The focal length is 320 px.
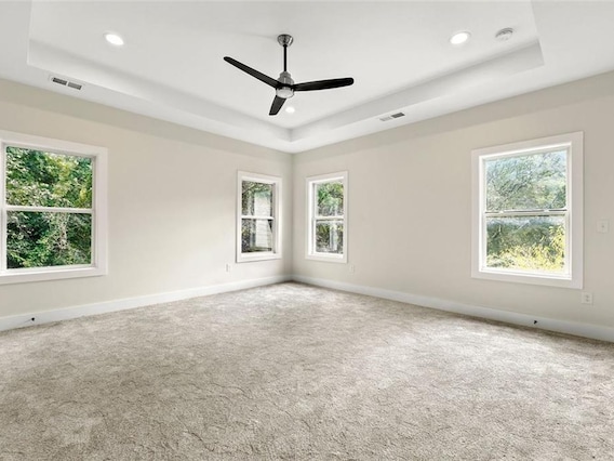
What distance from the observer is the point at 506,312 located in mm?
3727

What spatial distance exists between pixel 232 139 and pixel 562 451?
5306 mm

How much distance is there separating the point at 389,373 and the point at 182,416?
144 centimetres

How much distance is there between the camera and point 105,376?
2344mm

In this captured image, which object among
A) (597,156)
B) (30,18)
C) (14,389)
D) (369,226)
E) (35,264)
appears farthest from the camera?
(369,226)

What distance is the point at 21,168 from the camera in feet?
11.8

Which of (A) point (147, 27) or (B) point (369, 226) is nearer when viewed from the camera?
(A) point (147, 27)

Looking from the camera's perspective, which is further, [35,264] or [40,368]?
[35,264]

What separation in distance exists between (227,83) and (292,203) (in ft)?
9.50

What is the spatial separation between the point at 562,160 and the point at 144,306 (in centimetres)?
535

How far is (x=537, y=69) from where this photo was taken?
3061 millimetres

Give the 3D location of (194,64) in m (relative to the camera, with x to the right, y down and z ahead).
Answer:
(-1.22, -1.79, 3.45)

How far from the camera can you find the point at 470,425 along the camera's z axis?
5.73ft

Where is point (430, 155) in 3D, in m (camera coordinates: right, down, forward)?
(1.72, -1.04, 4.41)

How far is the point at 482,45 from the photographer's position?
10.1ft

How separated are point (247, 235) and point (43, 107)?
325cm

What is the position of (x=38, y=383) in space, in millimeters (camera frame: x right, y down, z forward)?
(-1863, 1060, 2234)

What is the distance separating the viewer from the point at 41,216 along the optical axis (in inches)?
147

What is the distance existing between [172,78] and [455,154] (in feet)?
12.0

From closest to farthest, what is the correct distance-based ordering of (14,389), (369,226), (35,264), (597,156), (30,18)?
(14,389) < (30,18) < (597,156) < (35,264) < (369,226)

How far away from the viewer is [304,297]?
16.3ft

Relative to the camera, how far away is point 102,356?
8.85ft

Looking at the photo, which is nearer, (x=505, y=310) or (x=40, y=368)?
(x=40, y=368)
